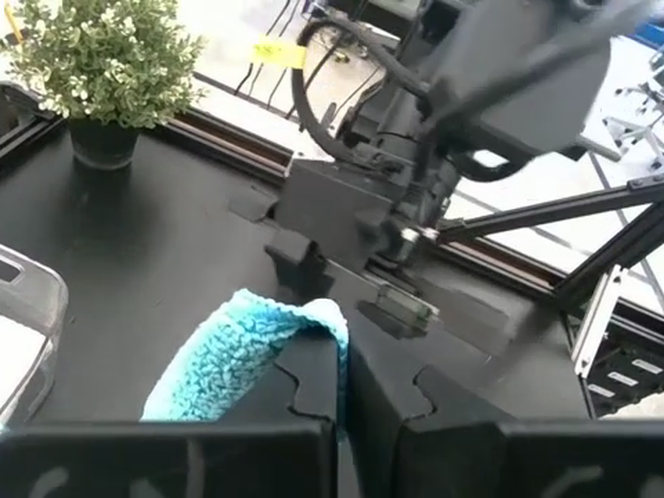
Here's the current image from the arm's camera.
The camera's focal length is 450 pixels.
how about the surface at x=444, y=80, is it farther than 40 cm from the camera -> No
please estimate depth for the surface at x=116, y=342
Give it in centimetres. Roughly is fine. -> About 38 cm
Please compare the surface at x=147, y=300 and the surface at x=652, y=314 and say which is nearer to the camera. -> The surface at x=147, y=300
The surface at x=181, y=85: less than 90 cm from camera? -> Yes
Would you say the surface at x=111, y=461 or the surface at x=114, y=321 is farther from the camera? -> The surface at x=114, y=321
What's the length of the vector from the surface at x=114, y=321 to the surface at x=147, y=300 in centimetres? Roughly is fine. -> About 4 cm
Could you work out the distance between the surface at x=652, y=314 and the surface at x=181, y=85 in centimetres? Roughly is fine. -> About 73 cm
